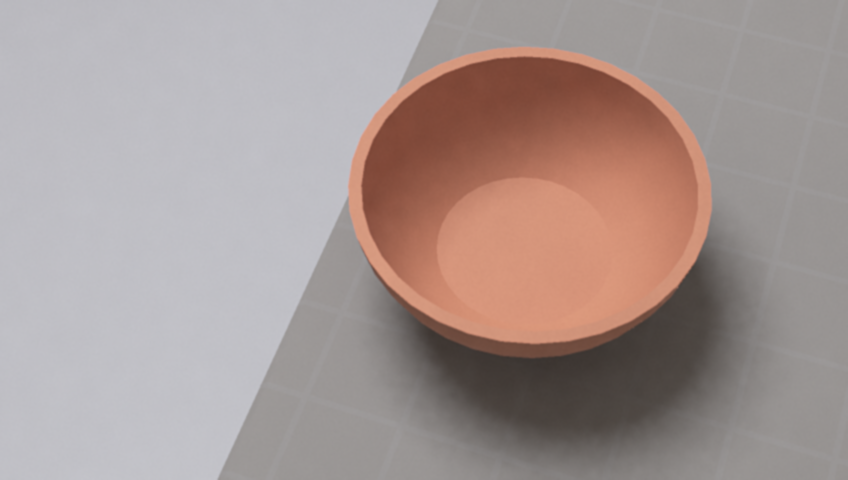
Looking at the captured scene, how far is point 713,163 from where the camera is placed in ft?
1.22

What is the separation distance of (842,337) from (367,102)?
121.9cm

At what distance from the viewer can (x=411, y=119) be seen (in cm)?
35.1

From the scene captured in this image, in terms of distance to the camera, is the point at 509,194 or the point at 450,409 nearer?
the point at 450,409

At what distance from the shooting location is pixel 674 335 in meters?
0.34

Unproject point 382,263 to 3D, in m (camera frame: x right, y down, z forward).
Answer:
(-0.009, 0.005, 0.320)

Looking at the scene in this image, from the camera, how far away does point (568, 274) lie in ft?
1.15

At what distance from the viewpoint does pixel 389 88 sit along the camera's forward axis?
1550 millimetres

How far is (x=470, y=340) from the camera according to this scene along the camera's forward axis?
1.029ft

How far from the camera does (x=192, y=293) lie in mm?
1412

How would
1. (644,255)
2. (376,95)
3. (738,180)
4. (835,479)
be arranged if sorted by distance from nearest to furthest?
1. (835,479)
2. (644,255)
3. (738,180)
4. (376,95)

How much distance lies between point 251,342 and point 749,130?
3.419 feet

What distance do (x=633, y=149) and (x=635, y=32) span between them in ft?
0.18

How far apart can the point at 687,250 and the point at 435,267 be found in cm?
6.3

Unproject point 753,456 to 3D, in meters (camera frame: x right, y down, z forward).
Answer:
(0.074, 0.049, 0.326)

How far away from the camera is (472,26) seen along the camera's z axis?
39.9cm

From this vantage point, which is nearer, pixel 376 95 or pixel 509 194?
pixel 509 194
